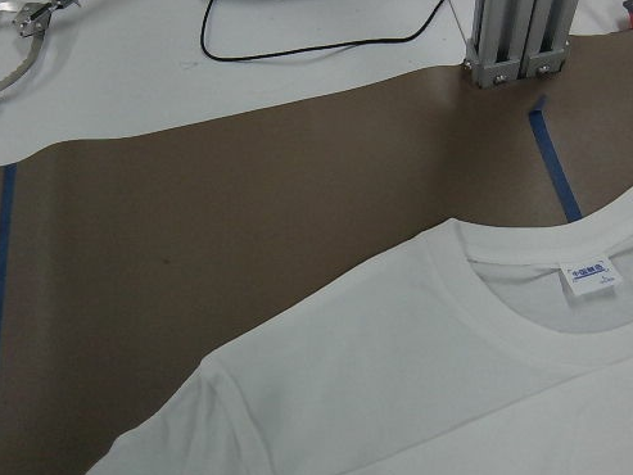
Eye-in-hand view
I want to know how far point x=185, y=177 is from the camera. 449 millimetres.
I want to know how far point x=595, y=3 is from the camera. 602 millimetres.
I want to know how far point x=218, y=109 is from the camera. 613 millimetres.
